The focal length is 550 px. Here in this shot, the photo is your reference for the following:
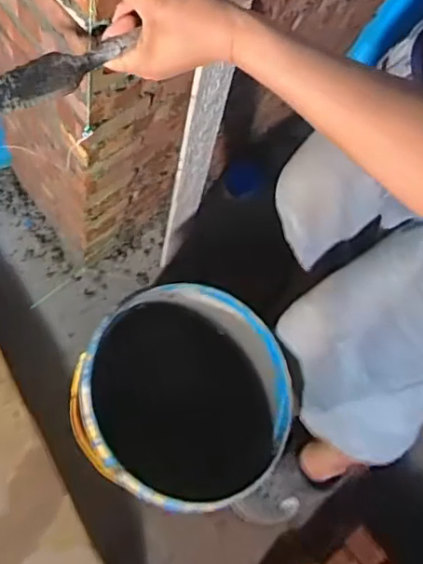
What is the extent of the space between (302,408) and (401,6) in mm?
799

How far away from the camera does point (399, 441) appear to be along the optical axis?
0.89m

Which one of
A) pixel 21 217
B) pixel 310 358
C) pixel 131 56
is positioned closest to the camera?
pixel 131 56

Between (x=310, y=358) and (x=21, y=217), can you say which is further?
(x=21, y=217)

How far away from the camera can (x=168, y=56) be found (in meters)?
0.42

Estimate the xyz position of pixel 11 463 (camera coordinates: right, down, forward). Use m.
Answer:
(-0.392, 0.340, 1.106)

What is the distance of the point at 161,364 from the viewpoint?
1.19 m

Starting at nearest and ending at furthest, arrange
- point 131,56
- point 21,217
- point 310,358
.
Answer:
point 131,56, point 310,358, point 21,217

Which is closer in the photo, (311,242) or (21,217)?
(311,242)

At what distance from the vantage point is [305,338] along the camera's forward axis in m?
0.88

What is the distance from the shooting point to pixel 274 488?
1209mm

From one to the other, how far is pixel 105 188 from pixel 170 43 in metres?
0.50

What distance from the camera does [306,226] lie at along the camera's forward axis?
0.98m

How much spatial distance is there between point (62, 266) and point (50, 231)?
0.09m

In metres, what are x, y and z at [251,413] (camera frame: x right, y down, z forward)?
(0.054, 0.220, 1.103)

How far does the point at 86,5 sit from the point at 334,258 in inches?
24.30

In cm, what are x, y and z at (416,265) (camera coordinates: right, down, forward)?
(20.1, -2.6, 63.5)

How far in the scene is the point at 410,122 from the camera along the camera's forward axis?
401 millimetres

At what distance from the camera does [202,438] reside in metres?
1.02

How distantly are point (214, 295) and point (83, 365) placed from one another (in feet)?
0.80

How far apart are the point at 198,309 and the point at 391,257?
1.487 ft

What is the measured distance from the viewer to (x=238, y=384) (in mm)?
1169

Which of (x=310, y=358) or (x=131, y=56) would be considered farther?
(x=310, y=358)
